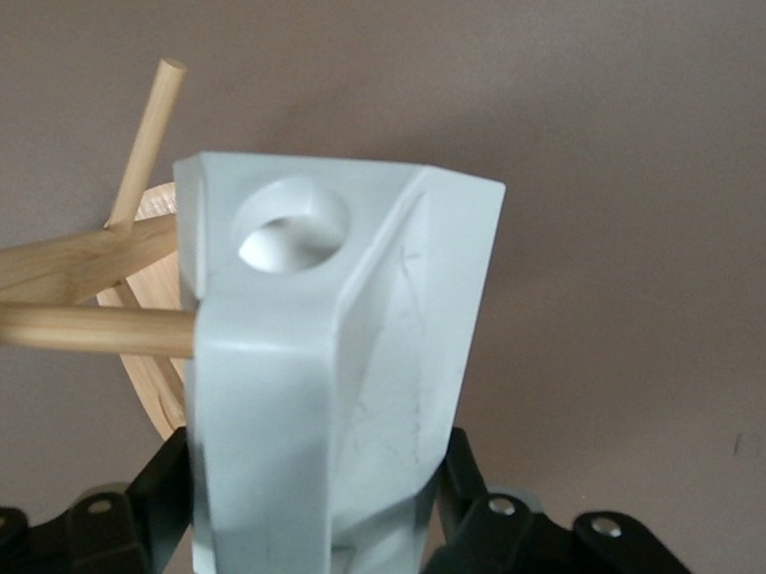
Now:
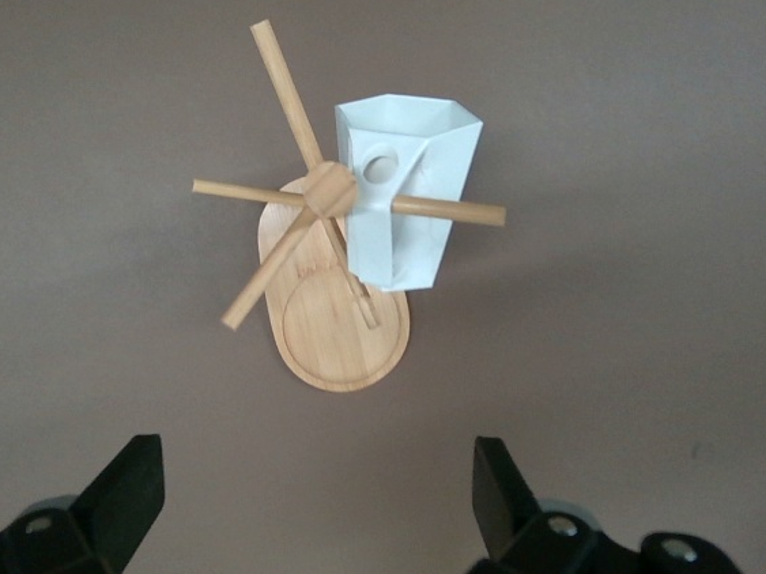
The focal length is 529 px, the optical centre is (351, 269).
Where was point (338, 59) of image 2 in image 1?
[157, 6]
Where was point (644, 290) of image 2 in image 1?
[646, 255]
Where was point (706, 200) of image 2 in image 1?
[714, 118]
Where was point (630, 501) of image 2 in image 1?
[665, 521]
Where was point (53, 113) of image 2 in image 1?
out of view
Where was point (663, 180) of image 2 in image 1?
[652, 100]
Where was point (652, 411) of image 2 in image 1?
[677, 407]
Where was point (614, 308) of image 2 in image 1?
[610, 286]
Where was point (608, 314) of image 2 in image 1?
[604, 296]
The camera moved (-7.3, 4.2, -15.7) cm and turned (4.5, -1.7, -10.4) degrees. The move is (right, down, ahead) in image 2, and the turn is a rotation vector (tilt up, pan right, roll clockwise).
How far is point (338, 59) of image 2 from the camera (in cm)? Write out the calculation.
In image 1: (157, 6)
Lens distortion: small
Without the rotation = (157, 6) rotated by (-4.5, 1.7, 10.4) degrees = (226, 30)
Disparity in x = 226 - 338 = -112 px
Pixels from centre = 226 - 351 = -125 px
Depth = (focal length × move right - pixels from centre × move ahead) / disparity = (529 × (-7.3) - (-125) × (-15.7)) / (-112) = (-3861.7 - 1962.5) / (-112) = -5824.2 / (-112) = 52.0 cm
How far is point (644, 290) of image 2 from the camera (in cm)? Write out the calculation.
In image 1: (646, 255)
Lens distortion: small
Without the rotation = (646, 255) rotated by (-4.5, 1.7, 10.4) degrees = (662, 353)
Disparity in y = 353 - 290 = 63 px
Pixels from centre = 353 - 269 = 84 px
Depth = (focal length × move down - pixels from centre × move ahead) / disparity = (529 × 4.2 - 84 × (-15.7)) / 63 = (2221.8 - (-1318.8)) / 63 = 3540.6 / 63 = 56.2 cm
